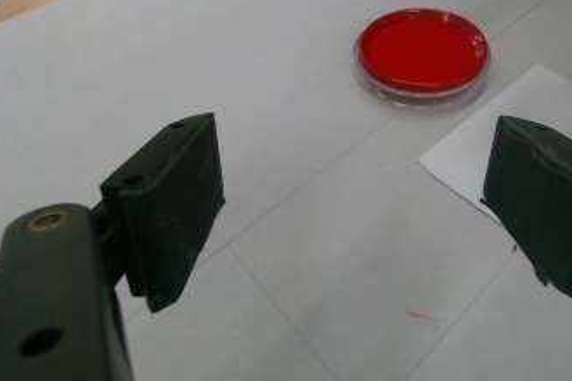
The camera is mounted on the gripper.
[request] What width must the gripper clear to close on the round red dish near <422, 51>?
A: 46 mm
B: 75 mm
[reply] B
[request] Estimate the camera's range to the round red dish near <422, 51>.
A: 449 mm
B: 224 mm
[reply] B
